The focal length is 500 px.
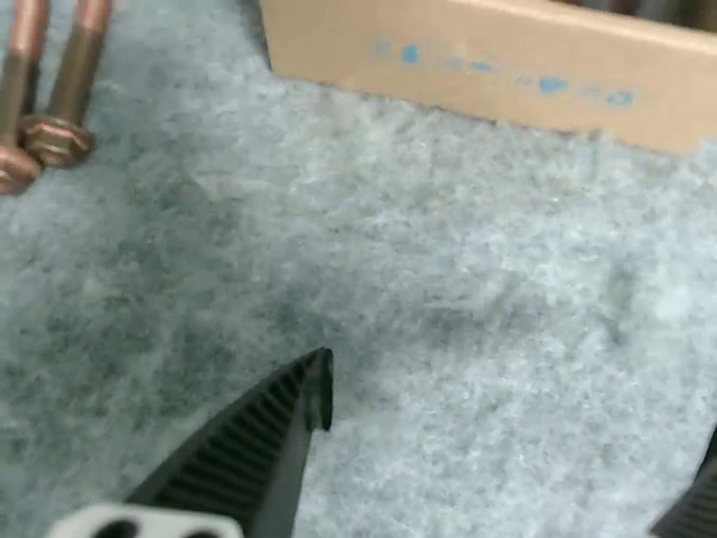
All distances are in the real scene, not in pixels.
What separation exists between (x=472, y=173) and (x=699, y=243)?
84 mm

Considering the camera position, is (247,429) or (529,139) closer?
(247,429)

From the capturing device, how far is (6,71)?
163 mm

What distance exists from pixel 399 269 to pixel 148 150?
0.301 feet

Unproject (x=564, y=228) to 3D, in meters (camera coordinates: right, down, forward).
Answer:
(0.066, -0.014, 0.174)

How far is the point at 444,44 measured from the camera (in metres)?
0.148

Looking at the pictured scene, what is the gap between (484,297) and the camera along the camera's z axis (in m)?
0.165

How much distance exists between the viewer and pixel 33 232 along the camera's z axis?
6.23 inches

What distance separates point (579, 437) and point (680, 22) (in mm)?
153

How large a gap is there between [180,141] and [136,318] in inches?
2.37

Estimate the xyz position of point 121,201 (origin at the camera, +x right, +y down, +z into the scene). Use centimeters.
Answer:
(-8.0, -2.2, 16.3)

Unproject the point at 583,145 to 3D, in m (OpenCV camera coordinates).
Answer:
(0.076, -0.045, 0.182)

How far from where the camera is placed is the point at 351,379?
15.6 cm

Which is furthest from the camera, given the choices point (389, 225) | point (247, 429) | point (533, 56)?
point (389, 225)

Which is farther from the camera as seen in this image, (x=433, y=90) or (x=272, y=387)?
(x=433, y=90)

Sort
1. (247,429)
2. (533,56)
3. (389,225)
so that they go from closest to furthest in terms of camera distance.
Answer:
(247,429)
(533,56)
(389,225)

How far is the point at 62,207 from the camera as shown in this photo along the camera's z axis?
0.161 metres

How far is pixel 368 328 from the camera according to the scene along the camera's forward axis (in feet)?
0.523

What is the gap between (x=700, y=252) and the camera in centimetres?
17.7

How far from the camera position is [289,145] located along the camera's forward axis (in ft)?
0.565

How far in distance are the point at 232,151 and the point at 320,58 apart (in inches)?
1.66

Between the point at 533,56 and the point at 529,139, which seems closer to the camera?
the point at 533,56

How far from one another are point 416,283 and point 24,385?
121 millimetres
